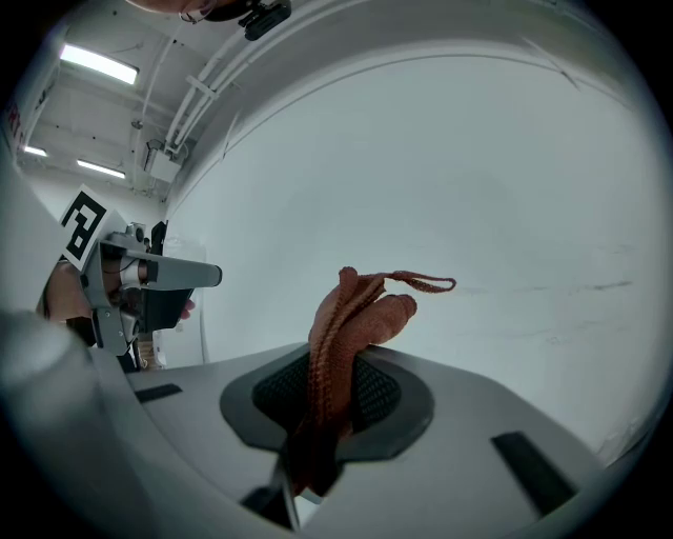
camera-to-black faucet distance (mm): not visible
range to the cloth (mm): 88
